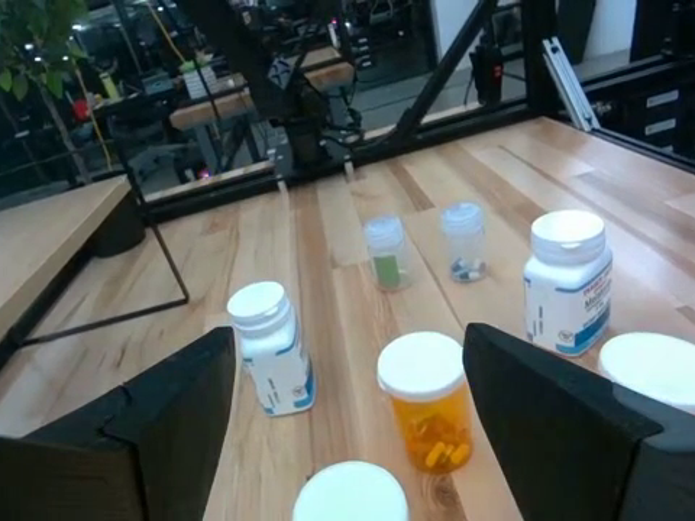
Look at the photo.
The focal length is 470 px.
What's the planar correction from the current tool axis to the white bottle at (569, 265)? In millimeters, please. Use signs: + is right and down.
(142, 37)

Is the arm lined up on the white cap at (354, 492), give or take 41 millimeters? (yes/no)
No.

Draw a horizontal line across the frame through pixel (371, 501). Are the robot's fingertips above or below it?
Above.

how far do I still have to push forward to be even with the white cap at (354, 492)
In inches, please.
2

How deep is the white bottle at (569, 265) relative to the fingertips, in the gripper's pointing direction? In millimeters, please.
157

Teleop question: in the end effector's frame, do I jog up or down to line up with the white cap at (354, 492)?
down

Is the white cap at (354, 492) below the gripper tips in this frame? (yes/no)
Yes.

